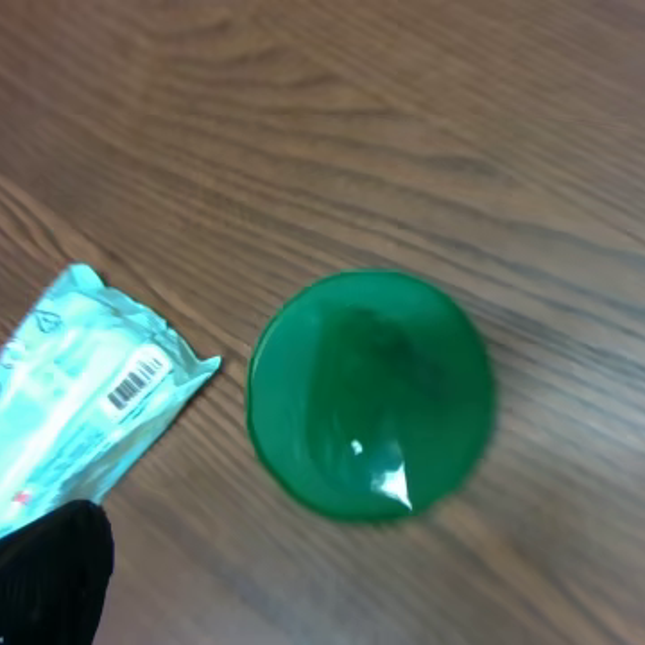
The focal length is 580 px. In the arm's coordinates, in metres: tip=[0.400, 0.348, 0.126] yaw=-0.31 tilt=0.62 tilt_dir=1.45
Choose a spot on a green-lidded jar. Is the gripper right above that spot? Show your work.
Green-lidded jar: pixel (371, 396)
Where the gripper would land: (417, 498)
Offset right in the image ≈ -0.012 m
Offset up in the image ≈ 0.024 m
Image right, in the arm's axes = (cos(yaw), sin(yaw)) = (cos(-0.31), sin(-0.31)) = (0.952, -0.305)
Image up, in the arm's axes = (-sin(yaw), cos(yaw)) = (0.305, 0.952)
Move = offset right · image right + offset up · image up = -0.012 · (0.952, -0.305) + 0.024 · (0.305, 0.952) = (-0.004, 0.027) m
Target = tip + move = (0.400, 0.348) + (-0.004, 0.027) = (0.396, 0.375) m
Length of the move = √((-0.004)² + 0.027²) = 0.027 m
Lined up (within 0.02 m)? 0.027 ≥ 0.02, so no
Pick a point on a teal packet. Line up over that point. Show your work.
Teal packet: pixel (94, 378)
Where the gripper would land: (417, 498)
Offset right in the image ≈ -0.134 m
Offset up in the image ≈ 0.034 m
Image right, in the arm's axes = (cos(yaw), sin(yaw)) = (cos(-0.31), sin(-0.31)) = (0.952, -0.305)
Image up, in the arm's axes = (-sin(yaw), cos(yaw)) = (0.305, 0.952)
Move = offset right · image right + offset up · image up = -0.134 · (0.952, -0.305) + 0.034 · (0.305, 0.952) = (-0.117, 0.073) m
Target = tip + move = (0.400, 0.348) + (-0.117, 0.073) = (0.283, 0.421) m
Length of the move = √((-0.117)² + 0.073²) = 0.138 m
Already lined up (within 0.02 m)? 0.138 ≥ 0.02, so no
